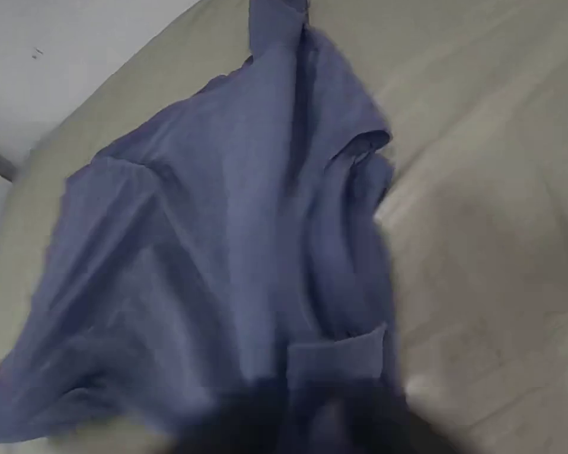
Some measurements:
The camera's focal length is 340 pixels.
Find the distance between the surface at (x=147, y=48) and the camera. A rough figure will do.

86 centimeters

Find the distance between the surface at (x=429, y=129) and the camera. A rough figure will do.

23 centimeters

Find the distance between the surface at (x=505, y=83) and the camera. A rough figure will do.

21 centimeters

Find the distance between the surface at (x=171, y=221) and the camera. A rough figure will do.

31 centimeters

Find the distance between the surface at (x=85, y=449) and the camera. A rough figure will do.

28 centimeters

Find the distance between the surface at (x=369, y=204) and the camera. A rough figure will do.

22 centimeters

